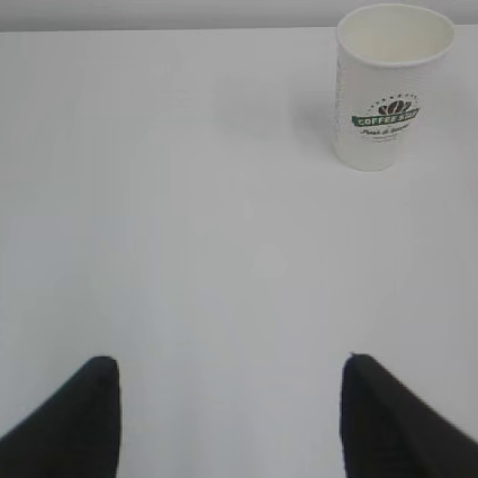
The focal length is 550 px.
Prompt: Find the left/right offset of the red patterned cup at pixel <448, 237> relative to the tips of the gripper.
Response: Can't see any red patterned cup

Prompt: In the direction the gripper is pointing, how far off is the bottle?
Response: No bottle in view

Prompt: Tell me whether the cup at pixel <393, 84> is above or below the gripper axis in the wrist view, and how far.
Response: 0.04 m up

